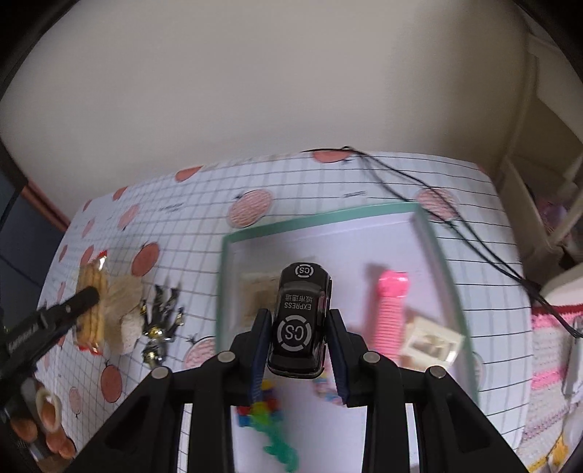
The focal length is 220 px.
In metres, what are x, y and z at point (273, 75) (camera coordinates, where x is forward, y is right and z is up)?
(0.276, -0.032, 0.289)

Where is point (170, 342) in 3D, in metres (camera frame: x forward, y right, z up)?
(0.228, -0.149, -0.107)

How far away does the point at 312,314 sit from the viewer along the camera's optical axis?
0.352 ft

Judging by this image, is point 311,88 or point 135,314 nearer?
point 135,314

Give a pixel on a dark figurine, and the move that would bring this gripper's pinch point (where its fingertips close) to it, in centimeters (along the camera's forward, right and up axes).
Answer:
[162,324], offset (9.6, -15.7, -4.6)

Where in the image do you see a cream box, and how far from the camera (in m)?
(432, 342), 0.155 m

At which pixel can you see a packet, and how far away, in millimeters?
[259, 295], 207 millimeters

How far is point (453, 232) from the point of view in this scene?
22.3cm

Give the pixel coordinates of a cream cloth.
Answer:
(124, 309)

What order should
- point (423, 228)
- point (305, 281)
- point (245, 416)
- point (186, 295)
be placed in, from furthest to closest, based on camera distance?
point (186, 295), point (423, 228), point (245, 416), point (305, 281)

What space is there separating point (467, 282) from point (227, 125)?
17.37 inches

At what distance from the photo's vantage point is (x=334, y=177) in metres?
0.301

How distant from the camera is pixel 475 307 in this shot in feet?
0.579

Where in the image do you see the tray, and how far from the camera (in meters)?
[430,247], 0.210 meters

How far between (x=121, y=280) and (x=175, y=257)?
97 mm

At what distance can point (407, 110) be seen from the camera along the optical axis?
0.286 meters

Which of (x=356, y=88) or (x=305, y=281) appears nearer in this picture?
(x=305, y=281)

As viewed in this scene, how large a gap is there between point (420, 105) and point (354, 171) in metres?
0.183

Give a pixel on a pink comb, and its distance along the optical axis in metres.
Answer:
(388, 313), 0.179 metres

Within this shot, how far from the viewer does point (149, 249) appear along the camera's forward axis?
31.3cm

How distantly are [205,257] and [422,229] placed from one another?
268 millimetres

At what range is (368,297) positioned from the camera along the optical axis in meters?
0.210

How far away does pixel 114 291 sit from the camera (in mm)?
242
